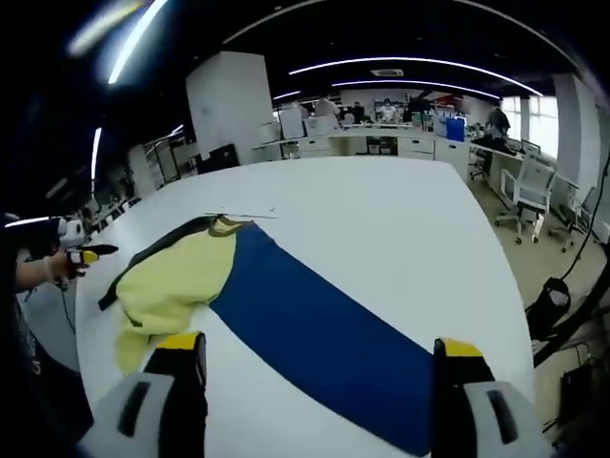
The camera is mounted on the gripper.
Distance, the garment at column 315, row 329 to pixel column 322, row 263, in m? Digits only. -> 0.106
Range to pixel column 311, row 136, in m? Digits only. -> 2.066
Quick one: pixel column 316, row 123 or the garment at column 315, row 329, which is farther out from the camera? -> pixel column 316, row 123
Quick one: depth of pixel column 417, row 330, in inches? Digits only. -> 6.8
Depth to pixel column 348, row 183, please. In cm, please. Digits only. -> 54.7
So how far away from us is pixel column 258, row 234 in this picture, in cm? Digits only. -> 36.9
